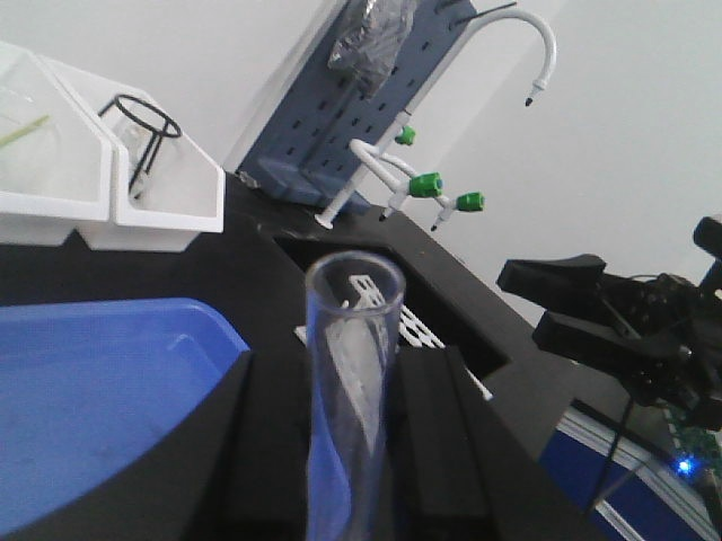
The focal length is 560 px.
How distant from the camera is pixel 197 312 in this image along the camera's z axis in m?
0.559

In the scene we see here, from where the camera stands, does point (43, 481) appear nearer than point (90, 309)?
Yes

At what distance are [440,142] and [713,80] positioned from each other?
687mm

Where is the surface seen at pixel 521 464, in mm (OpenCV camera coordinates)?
(25, 31, 81)

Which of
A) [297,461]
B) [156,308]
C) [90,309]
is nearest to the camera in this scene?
[297,461]

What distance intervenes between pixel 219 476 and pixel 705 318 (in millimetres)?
360

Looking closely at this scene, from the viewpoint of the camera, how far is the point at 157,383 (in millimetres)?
481

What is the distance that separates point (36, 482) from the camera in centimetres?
34.9

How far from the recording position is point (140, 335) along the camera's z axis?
1.677 ft

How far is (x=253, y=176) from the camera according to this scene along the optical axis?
105.5 cm

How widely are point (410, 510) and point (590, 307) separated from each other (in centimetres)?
36.2

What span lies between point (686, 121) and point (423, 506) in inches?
62.55

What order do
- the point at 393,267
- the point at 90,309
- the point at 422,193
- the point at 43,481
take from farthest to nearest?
the point at 422,193 → the point at 90,309 → the point at 43,481 → the point at 393,267

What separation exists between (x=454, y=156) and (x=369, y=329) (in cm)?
165.2

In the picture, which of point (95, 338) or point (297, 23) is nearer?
point (95, 338)

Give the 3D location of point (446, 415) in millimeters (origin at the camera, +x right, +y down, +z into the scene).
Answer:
(17, 28, 95)

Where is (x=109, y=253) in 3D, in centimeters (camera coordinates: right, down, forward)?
(-25.3, 0.4, 60.2)

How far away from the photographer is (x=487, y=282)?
163.2 centimetres

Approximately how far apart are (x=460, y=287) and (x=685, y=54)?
0.796 m

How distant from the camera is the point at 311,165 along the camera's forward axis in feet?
3.987

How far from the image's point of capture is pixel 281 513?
0.243 feet

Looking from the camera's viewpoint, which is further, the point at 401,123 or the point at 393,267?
the point at 401,123

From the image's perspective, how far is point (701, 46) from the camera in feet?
4.467
